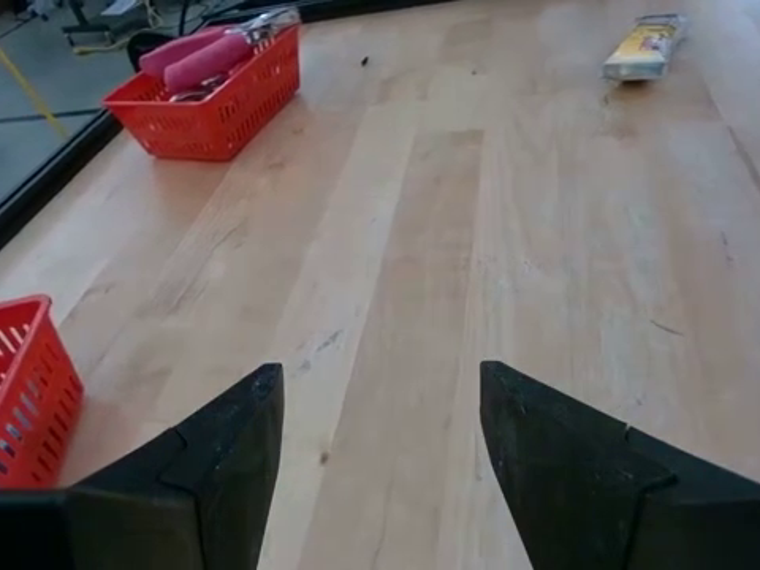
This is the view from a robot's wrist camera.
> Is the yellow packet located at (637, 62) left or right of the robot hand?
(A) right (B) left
A
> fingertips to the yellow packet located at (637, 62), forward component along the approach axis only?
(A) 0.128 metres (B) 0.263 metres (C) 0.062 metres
B
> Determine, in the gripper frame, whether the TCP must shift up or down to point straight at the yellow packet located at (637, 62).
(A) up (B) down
A
